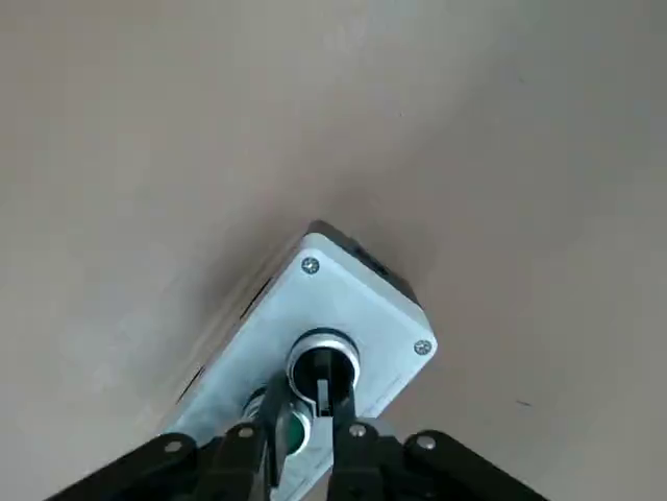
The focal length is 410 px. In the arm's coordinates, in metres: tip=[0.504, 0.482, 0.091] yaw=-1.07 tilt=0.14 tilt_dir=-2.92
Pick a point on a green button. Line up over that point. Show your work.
Green button: at (296, 430)
Where the gripper would land: (312, 393)
Offset right in the image ≈ -0.007 m
Offset up in the image ≈ -0.017 m
Image right, in the arm's axes = (cos(yaw), sin(yaw)) = (cos(-1.07), sin(-1.07)) = (0.480, -0.877)
Image up, in the arm's axes = (-sin(yaw), cos(yaw)) = (0.877, 0.480)
Move = offset right × image right + offset up × image up = -0.007 × (0.480, -0.877) + (-0.017) × (0.877, 0.480) = (-0.018, -0.002) m
Goal = tip + move = (0.504, 0.482) + (-0.018, -0.002) = (0.486, 0.480) m
Length of the move = √((-0.018)² + (-0.002)²) = 0.018 m
Lined up before the move (within 0.02 m)? 0.018 < 0.02, so yes
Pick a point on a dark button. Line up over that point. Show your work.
Dark button: at (323, 353)
Where the gripper would land: (312, 393)
Offset right in the image ≈ 0.004 m
Offset up in the image ≈ 0.014 m
Image right, in the arm's axes = (cos(yaw), sin(yaw)) = (cos(-1.07), sin(-1.07)) = (0.480, -0.877)
Image up, in the arm's axes = (-sin(yaw), cos(yaw)) = (0.877, 0.480)
Move = offset right × image right + offset up × image up = 0.004 × (0.480, -0.877) + 0.014 × (0.877, 0.480) = (0.014, 0.003) m
Goal = tip + move = (0.504, 0.482) + (0.014, 0.003) = (0.518, 0.485) m
Length of the move = √(0.014² + 0.003²) = 0.014 m
Lined up before the move (within 0.02 m)? 0.014 < 0.02, so yes
